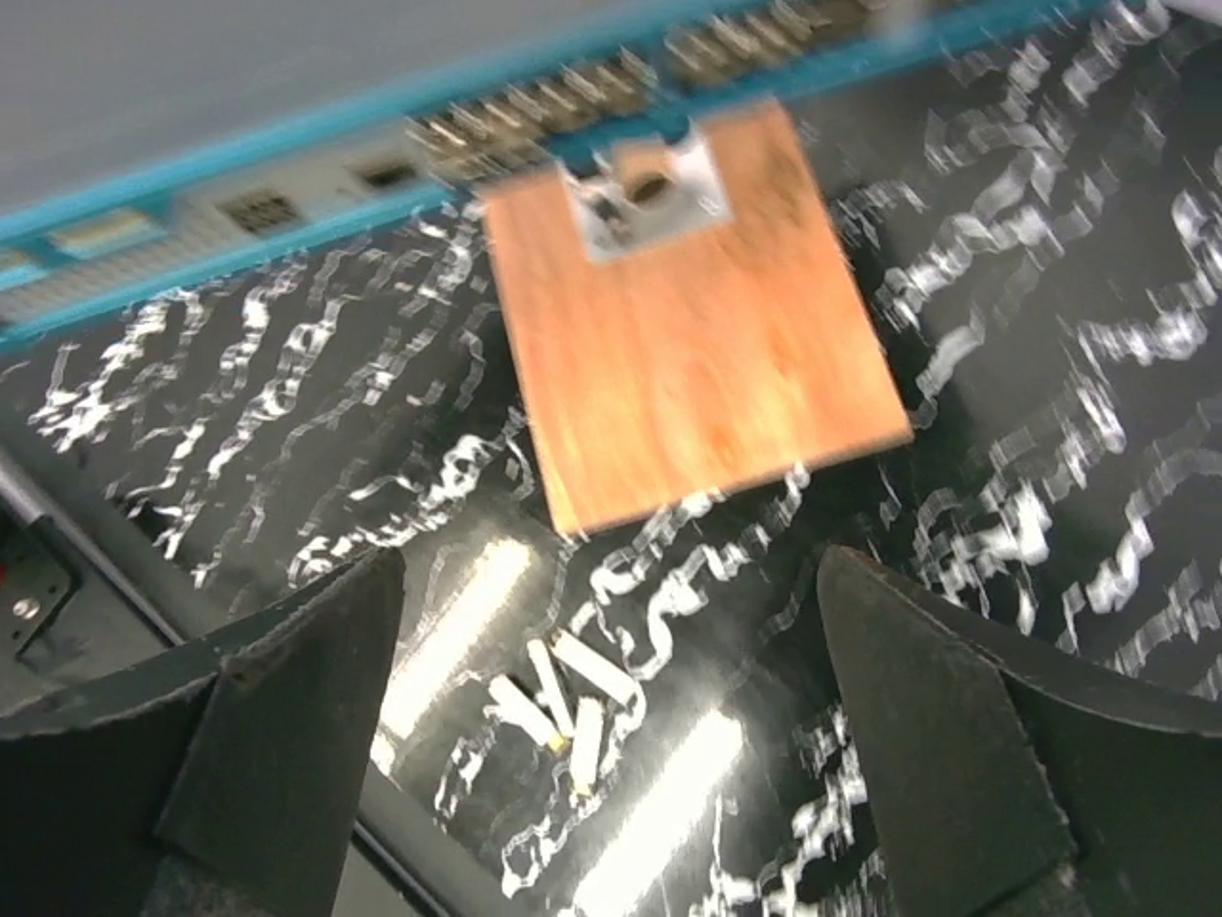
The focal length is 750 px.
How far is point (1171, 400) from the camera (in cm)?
42.9
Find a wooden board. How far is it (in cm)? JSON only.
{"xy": [707, 362], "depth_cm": 47.5}
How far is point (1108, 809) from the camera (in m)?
0.06
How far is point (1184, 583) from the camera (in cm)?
40.5
